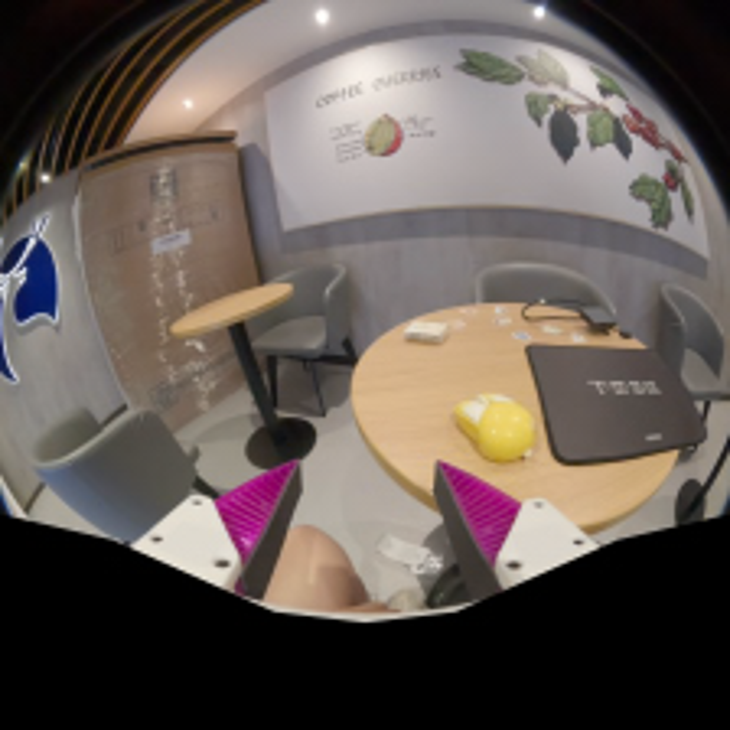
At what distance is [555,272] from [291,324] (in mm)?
1598

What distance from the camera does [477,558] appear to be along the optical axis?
0.073 meters

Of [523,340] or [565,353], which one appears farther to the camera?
[523,340]

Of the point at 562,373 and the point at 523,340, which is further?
the point at 523,340

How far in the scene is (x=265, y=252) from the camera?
76.19 inches

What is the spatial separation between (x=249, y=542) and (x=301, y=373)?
2207mm

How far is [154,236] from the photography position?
1.223 metres

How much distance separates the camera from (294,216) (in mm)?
1662

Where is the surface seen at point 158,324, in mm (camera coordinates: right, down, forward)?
(-1290, -247, 1412)

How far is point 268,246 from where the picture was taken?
1.896 metres

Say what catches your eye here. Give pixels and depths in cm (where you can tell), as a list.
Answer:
- dark closed laptop (614, 408)
- small round table (236, 311): 94.1 cm
- grey chair (115, 474)
- fruit mural (588, 115)
- round wooden table (441, 376): 38.0 cm

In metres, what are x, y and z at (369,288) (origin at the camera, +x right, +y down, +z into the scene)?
(0.027, -0.470, 1.732)

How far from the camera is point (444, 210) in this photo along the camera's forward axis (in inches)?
50.95

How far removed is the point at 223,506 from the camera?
0.307 ft

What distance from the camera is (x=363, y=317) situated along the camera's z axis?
1859 mm

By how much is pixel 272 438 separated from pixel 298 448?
0.158 meters

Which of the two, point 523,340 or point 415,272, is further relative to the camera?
point 415,272

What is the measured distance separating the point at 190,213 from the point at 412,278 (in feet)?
4.894
